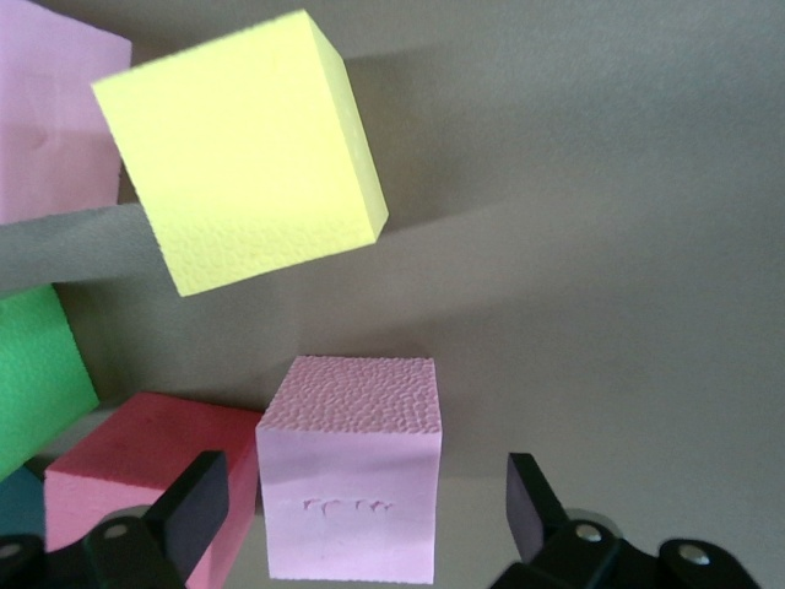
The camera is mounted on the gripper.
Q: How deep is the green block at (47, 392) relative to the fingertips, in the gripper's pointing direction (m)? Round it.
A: 0.03 metres
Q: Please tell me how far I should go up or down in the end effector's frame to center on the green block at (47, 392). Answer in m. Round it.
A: Up: 0.02 metres
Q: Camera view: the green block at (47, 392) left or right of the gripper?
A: Left
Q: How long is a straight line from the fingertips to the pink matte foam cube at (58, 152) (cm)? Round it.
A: 15 centimetres
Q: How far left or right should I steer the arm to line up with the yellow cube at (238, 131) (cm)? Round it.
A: Left: 3 centimetres
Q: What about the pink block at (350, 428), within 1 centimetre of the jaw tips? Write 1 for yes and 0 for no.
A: 0
